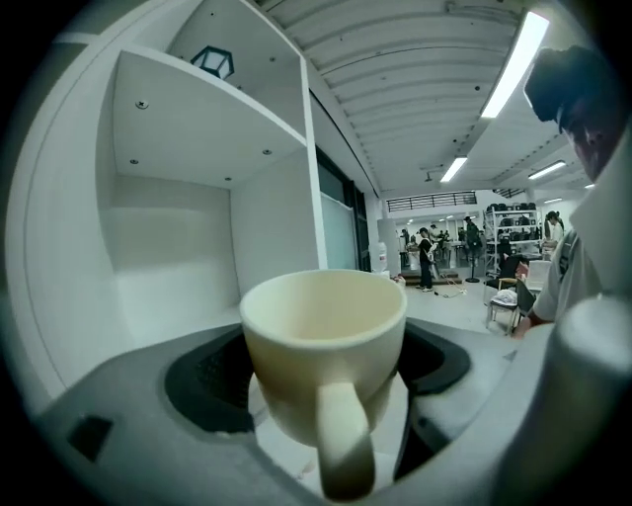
How far from the camera would you say the spot at pixel [363, 125] is? Roughly is fine. I'd estimate 1.5 m.
If I drew a straight line from the spot at pixel [377, 232] to the spot at pixel [279, 218], how long would it be? Roughly is fine. I'd say 3.5 m.
between the spot at pixel [280, 252] and the spot at pixel [377, 232] which is further from camera The spot at pixel [377, 232] is more distant.
I'd like to know which is nearer the camera: the spot at pixel [317, 126] or the spot at pixel [373, 228]. It looks like the spot at pixel [317, 126] is nearer.
How far off is the spot at pixel [373, 228] from the spot at pixel [317, 126]? Roughly is fine. approx 2.7 m
